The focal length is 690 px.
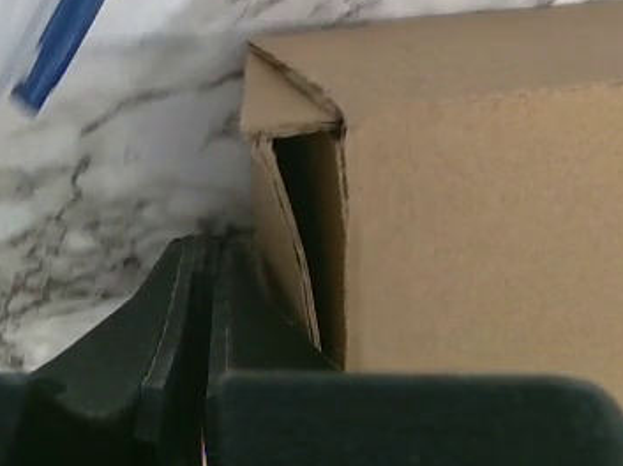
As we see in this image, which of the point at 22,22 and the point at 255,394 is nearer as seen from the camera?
the point at 255,394

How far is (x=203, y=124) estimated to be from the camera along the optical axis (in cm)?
14.7

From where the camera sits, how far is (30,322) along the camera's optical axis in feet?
0.505

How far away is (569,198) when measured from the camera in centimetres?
10.3

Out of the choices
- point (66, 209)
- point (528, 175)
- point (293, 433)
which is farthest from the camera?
point (66, 209)

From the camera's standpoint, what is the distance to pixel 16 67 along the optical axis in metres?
0.130

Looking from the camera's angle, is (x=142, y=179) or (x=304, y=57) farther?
(x=142, y=179)

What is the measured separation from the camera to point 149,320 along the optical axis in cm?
9.6

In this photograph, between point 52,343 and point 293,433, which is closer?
point 293,433

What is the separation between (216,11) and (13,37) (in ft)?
0.134

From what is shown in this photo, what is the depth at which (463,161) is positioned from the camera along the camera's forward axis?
3.81 inches

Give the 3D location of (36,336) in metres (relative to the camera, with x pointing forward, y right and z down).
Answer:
(0.156, -0.063, 0.024)

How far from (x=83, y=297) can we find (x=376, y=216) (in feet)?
0.284

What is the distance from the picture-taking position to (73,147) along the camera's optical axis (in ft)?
0.460

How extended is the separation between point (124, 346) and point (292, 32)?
0.083m

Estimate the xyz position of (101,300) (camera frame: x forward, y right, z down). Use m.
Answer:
(0.157, -0.048, 0.016)

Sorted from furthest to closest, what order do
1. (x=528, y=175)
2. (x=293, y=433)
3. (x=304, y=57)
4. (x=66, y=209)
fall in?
(x=66, y=209) → (x=304, y=57) → (x=528, y=175) → (x=293, y=433)

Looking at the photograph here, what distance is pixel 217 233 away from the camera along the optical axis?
0.159m

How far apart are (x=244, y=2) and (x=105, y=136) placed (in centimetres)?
4.0

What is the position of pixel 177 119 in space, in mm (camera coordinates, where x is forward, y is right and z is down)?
(144, -29, -24)

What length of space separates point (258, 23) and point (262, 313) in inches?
2.68

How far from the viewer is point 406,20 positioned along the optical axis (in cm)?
15.0

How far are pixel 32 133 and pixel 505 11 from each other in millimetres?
106
